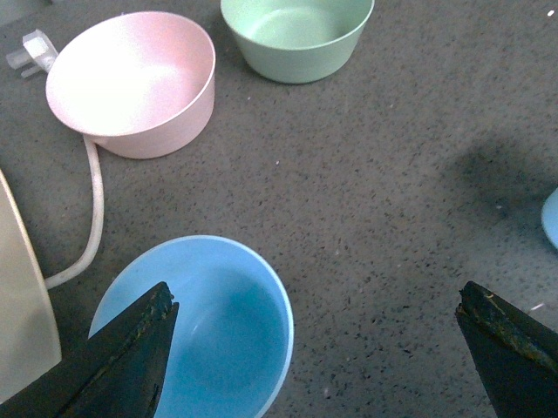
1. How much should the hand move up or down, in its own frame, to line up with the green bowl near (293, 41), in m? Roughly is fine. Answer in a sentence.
Move 0.05 metres up.
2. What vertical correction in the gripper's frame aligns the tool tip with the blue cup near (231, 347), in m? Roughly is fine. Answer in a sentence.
Go 0.10 metres down.
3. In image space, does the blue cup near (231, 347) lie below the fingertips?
Yes.
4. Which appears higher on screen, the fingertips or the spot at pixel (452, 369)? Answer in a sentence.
In the picture, the fingertips appear higher than the spot at pixel (452, 369).
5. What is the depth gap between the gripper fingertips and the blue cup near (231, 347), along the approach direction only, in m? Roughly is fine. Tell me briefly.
Approx. 0.06 metres.
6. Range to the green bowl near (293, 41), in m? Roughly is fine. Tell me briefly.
Close to 0.30 metres.
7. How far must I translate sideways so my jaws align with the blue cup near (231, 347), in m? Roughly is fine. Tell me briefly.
Something like 0.04 metres to the left.
